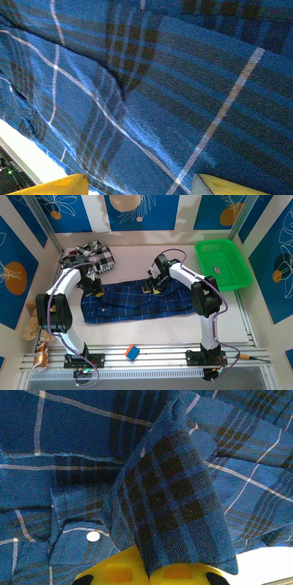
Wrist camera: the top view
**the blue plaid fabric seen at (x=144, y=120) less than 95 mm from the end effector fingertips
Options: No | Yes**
Yes

